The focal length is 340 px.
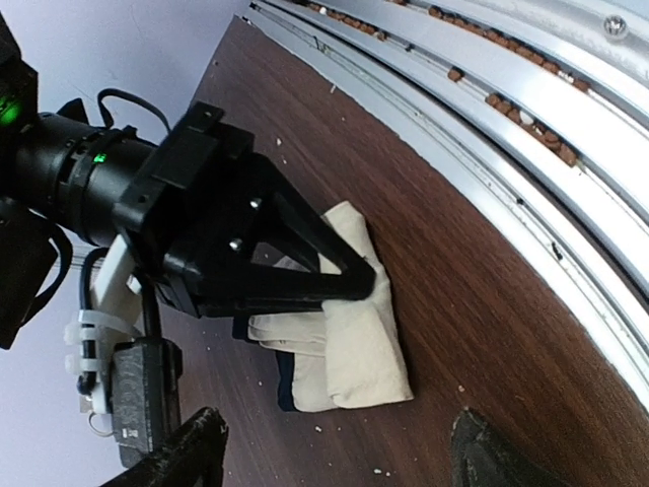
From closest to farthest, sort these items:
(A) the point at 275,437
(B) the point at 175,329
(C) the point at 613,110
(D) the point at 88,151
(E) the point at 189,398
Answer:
(C) the point at 613,110
(D) the point at 88,151
(A) the point at 275,437
(E) the point at 189,398
(B) the point at 175,329

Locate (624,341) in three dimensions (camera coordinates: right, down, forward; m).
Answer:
(0.100, 0.030, 0.085)

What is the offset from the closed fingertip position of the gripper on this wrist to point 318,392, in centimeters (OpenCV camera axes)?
(-0.9, 2.6, 9.3)

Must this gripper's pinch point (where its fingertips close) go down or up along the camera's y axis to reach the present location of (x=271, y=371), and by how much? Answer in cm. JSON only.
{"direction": "down", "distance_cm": 3.3}

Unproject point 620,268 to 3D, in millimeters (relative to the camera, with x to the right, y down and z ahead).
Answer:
(102, 5, 92)

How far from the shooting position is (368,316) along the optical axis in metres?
0.149

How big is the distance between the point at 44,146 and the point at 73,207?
0.038 meters

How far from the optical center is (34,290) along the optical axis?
12.1 centimetres

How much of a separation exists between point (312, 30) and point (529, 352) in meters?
0.295

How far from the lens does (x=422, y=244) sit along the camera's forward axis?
0.517 feet

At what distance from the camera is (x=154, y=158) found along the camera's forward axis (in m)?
0.108

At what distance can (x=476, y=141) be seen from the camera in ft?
0.461

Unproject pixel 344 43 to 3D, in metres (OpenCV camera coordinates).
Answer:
(0.008, -0.160, 0.227)

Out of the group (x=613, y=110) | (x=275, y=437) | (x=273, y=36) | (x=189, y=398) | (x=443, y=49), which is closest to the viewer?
(x=613, y=110)

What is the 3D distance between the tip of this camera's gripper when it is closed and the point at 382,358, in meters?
0.051

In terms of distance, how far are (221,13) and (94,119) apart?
317 mm

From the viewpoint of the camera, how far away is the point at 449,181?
0.491 ft

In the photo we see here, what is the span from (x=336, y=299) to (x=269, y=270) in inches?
1.31

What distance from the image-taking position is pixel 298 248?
175 mm

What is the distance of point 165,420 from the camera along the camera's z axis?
0.104 metres

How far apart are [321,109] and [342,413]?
0.203 meters

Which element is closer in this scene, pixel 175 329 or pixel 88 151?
pixel 88 151

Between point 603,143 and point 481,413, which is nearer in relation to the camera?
point 603,143

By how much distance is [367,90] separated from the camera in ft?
0.651

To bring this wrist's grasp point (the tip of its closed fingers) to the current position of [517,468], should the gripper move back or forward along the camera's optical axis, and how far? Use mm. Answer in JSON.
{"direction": "back", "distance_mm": 36}

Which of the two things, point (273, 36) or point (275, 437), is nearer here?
point (275, 437)

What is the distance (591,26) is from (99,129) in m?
0.232
